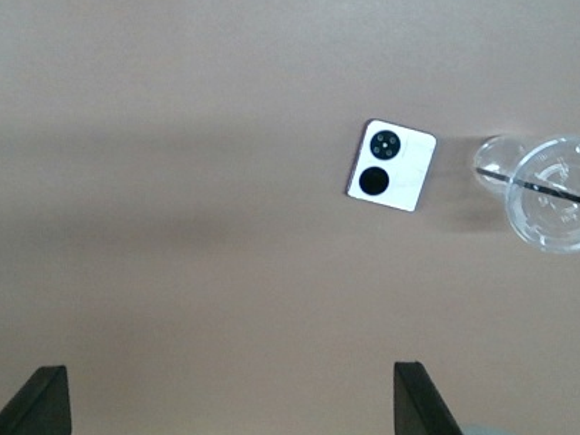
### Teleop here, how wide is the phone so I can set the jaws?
About 0.074 metres

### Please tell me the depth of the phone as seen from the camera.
About 0.581 metres

